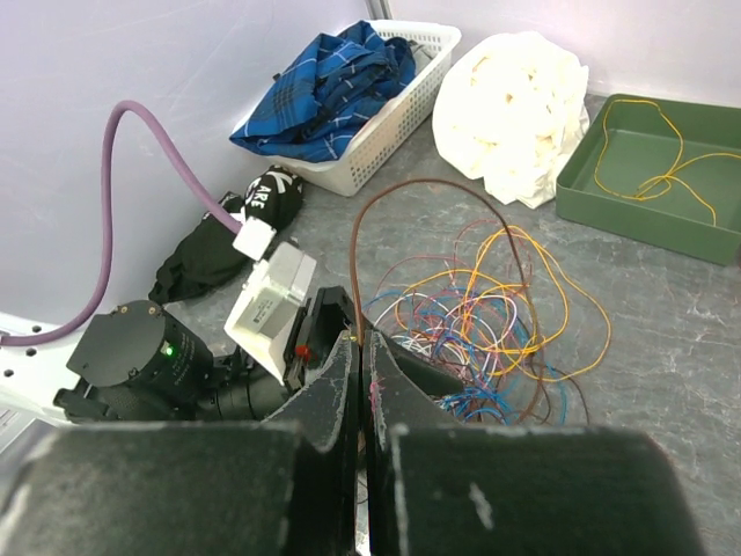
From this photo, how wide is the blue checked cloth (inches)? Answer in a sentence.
It measures about 4.9 in.

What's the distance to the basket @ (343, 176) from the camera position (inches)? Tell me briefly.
About 26.5 in from the camera.

